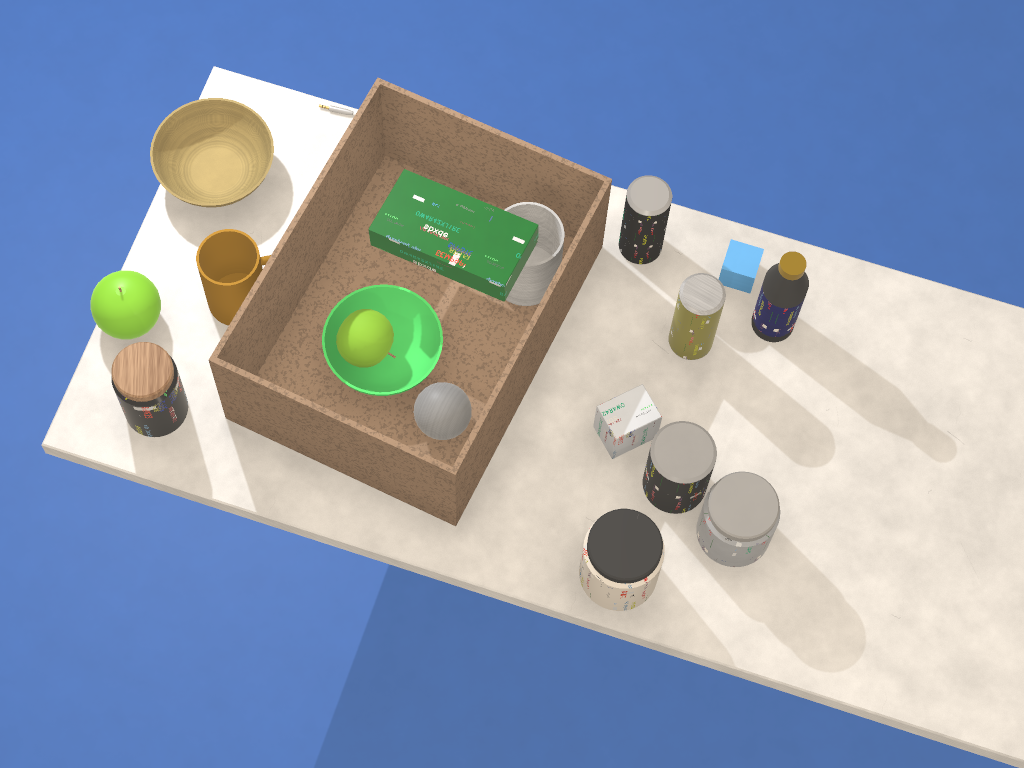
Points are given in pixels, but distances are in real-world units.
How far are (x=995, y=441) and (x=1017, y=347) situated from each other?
0.416 ft

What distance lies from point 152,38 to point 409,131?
1.201 meters

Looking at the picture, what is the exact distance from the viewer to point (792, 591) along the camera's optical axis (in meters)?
2.229

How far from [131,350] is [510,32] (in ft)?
4.651

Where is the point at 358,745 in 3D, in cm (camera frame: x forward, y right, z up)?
(292.8, -22.9, -53.8)

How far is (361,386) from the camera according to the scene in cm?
229.2

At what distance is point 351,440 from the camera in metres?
2.153

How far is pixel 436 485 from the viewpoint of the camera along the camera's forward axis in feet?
7.066

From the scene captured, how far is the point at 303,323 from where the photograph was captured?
2342 mm

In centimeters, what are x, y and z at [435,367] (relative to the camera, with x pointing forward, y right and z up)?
(232.3, -9.0, 1.9)

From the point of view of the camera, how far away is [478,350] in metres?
2.333

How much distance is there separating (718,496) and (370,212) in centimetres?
57.2

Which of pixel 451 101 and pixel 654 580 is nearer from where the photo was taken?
pixel 654 580

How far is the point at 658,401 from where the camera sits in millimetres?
2316

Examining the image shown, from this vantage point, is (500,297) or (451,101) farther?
(451,101)

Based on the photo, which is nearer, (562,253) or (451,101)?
(562,253)

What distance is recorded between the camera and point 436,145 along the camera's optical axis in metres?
2.348
